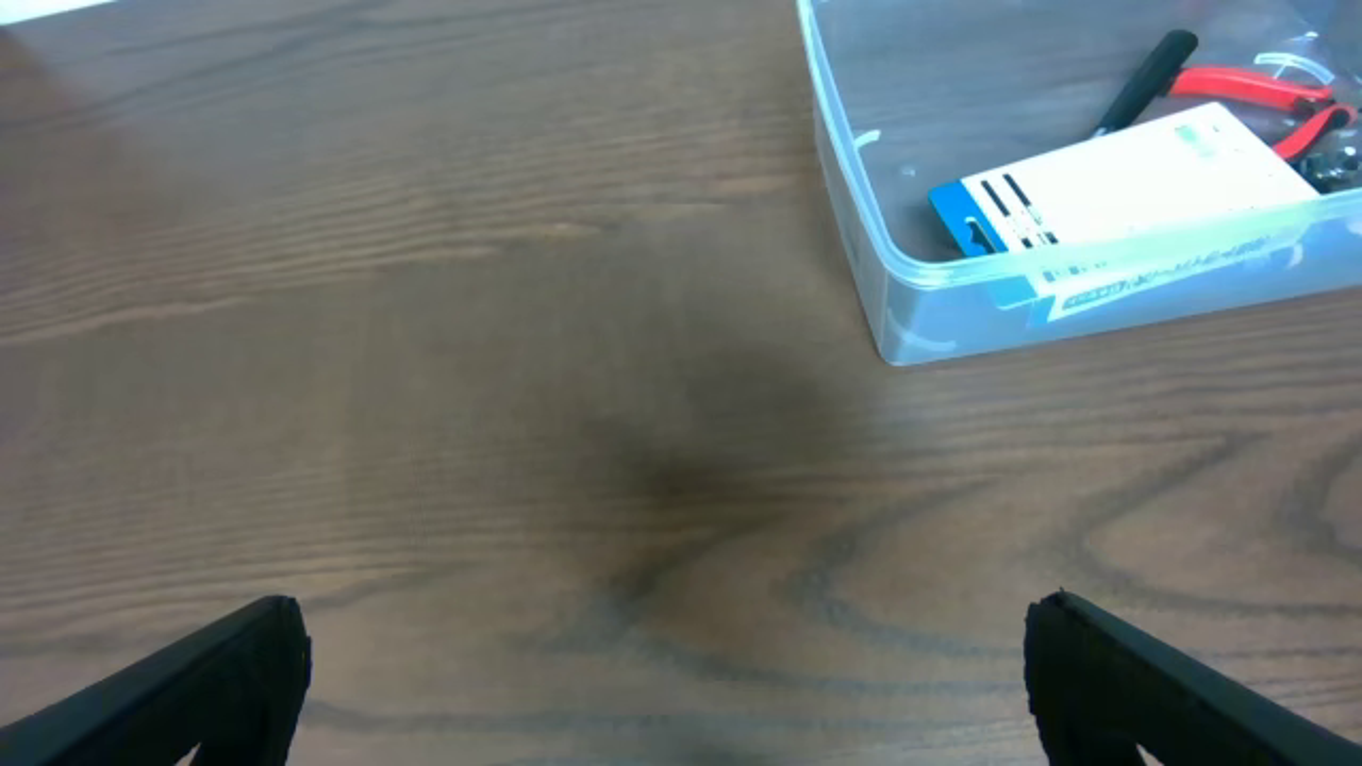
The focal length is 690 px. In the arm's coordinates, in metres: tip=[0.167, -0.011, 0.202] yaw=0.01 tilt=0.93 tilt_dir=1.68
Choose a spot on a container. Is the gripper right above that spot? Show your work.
Container: pixel (962, 86)
Spot straight below the gripper: (750, 696)
Gap right in the picture ≈ 0.139 m
Gap up in the picture ≈ 0.334 m
Picture right, in the arm's axes = (cos(yaw), sin(yaw)) = (cos(0.01), sin(0.01)) = (1.000, 0.010)
Picture up, in the arm's axes = (-sin(yaw), cos(yaw)) = (-0.010, 1.000)
Move = gap right × picture right + gap up × picture up = 0.139 × (1.000, 0.010) + 0.334 × (-0.010, 1.000) = (0.136, 0.335) m
Target = tip + move = (0.167, -0.011) + (0.136, 0.335) = (0.303, 0.324) m
Length of the move = √(0.136² + 0.335²) = 0.362 m
Lined up (within 0.02 m)? 0.362 ≥ 0.02, so no
